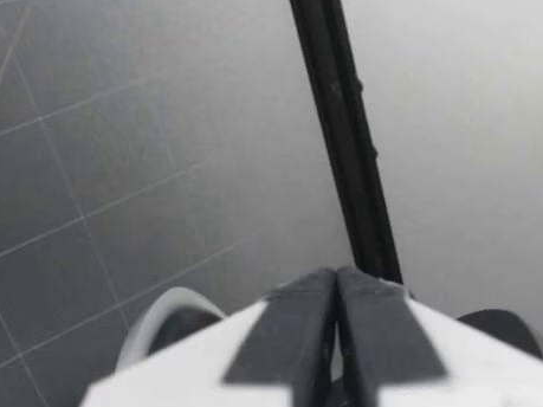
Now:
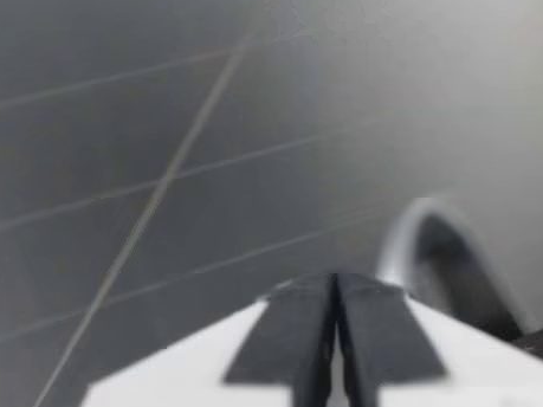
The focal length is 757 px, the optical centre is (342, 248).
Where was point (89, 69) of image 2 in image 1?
out of view
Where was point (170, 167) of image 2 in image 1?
out of view
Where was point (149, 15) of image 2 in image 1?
out of view
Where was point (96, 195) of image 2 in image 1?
out of view
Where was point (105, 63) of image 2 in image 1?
out of view
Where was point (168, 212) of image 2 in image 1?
out of view
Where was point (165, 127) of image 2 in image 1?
out of view
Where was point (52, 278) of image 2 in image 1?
out of view
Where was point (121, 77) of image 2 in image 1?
out of view
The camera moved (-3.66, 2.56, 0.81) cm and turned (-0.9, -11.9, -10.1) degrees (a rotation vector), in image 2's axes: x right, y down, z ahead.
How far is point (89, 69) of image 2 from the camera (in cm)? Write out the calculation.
Same point in image 1: out of view, so can't triangulate
Depth by eye: about 32.4 cm
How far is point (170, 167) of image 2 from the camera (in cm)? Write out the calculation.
Same point in image 1: out of view, so can't triangulate
Depth by eye: about 34.6 cm
